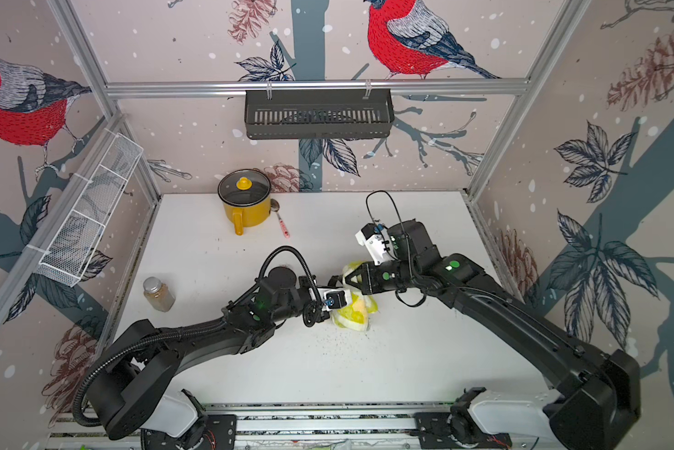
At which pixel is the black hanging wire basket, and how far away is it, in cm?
(319, 115), 106.2 cm
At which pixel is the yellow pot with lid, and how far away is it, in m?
(245, 194), 1.104 m
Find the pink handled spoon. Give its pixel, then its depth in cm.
(274, 205), 118.7 cm
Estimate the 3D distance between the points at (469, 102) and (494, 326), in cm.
76.0
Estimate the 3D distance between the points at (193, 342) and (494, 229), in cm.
105.7
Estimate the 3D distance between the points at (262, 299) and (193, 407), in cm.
23.9
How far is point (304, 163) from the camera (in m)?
1.182
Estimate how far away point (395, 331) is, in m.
0.906
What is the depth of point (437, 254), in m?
0.609
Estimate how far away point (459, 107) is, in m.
1.014
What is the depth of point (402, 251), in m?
0.616
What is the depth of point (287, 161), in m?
1.182
